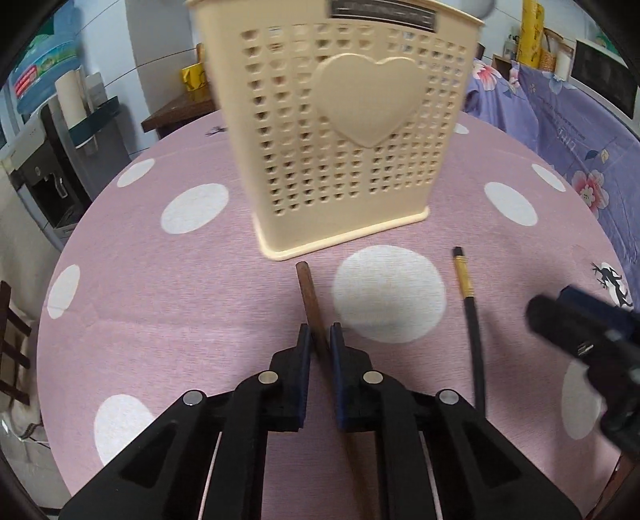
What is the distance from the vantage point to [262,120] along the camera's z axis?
85 mm

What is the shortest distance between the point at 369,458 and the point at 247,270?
0.132m

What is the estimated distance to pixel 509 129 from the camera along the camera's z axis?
41.1 centimetres

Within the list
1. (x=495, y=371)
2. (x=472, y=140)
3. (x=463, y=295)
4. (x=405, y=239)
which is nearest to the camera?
(x=495, y=371)

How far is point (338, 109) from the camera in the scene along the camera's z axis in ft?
0.293

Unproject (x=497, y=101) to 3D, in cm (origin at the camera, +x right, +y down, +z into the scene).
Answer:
(44.8, -42.4, 38.6)

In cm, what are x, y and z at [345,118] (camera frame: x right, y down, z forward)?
(1.1, -6.7, 9.5)

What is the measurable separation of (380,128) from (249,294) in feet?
0.390

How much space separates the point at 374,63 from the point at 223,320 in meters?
0.154

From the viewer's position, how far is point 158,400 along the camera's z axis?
10.5cm

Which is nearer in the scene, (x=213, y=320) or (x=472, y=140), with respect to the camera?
(x=213, y=320)

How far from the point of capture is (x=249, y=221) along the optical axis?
182mm

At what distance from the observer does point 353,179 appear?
5.03 inches

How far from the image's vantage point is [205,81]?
0.634 m

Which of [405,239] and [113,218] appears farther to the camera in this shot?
[113,218]

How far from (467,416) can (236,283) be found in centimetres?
14.2

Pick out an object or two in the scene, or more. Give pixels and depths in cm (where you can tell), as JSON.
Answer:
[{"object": "brown wooden chopstick", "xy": [308, 292], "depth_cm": 14.1}, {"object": "water dispenser", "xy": [44, 168]}, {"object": "black chopstick", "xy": [470, 320], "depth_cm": 12.5}, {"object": "pink polka-dot tablecloth", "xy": [160, 300], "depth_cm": 14.4}, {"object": "cream perforated utensil holder", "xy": [340, 132], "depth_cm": 10.1}]

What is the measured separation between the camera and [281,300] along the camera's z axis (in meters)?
0.142
